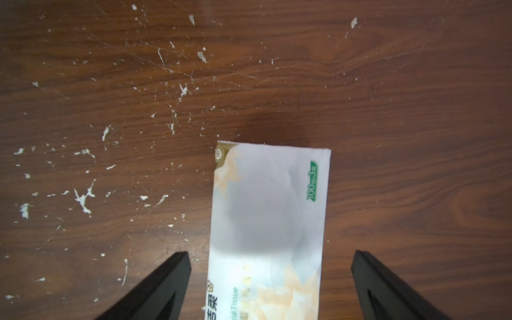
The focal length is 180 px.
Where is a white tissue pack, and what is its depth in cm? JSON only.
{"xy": [269, 180], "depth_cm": 13.8}
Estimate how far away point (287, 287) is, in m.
0.13
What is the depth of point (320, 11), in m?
0.20
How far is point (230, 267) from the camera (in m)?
0.13
